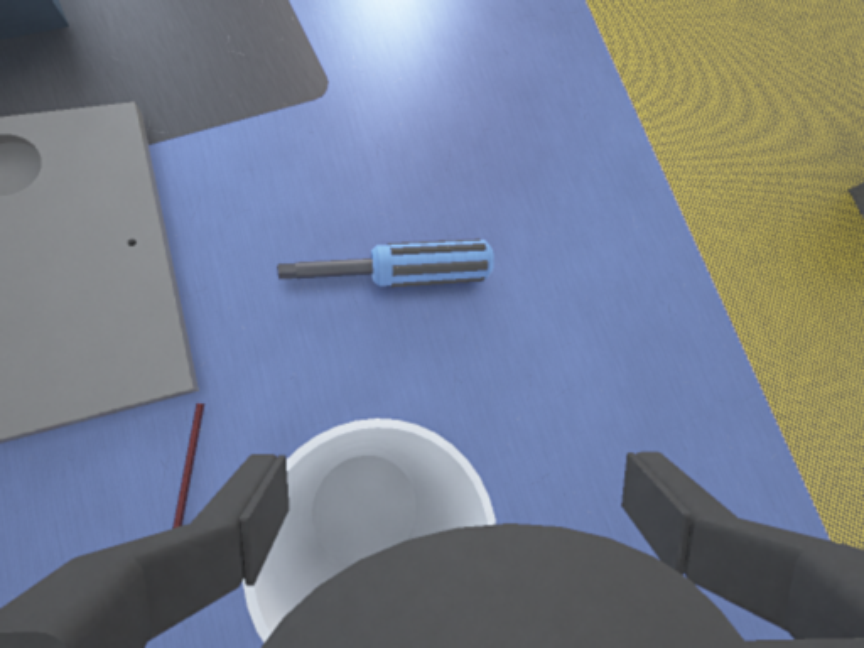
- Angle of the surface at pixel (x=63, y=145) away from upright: 90°
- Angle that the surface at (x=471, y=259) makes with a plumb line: 80°
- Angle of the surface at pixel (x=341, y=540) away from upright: 90°
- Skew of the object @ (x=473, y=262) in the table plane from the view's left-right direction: 8°
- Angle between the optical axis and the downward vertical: 18°
